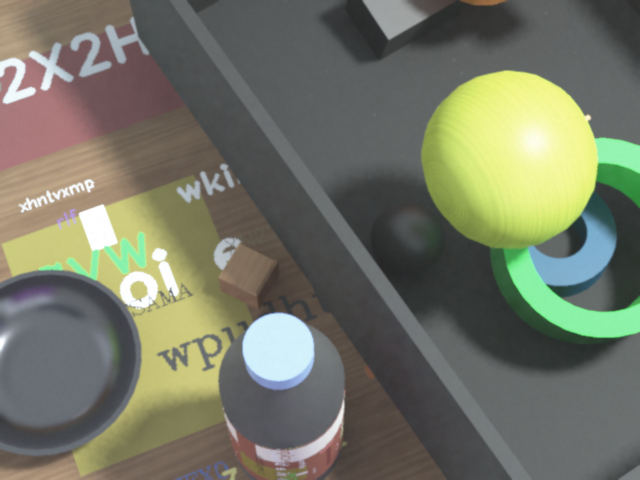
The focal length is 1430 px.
Measured in 3D, the distance from the cube @ [249, 275] to the bowl @ [63, 361] is 11 centimetres.
For the bottle @ [283, 400] versus the cube @ [249, 275], closer to the camera is the bottle.
Between the spot at [256, 289] and the bottle @ [283, 400], the distance is 14 centimetres.
Of the spot at [525, 276] and the spot at [333, 104], the shallower in depth is the spot at [525, 276].
The bowl @ [63, 361] sits 76 centimetres from the camera.
The spot at [298, 96] has a depth from the camera of 82 centimetres.
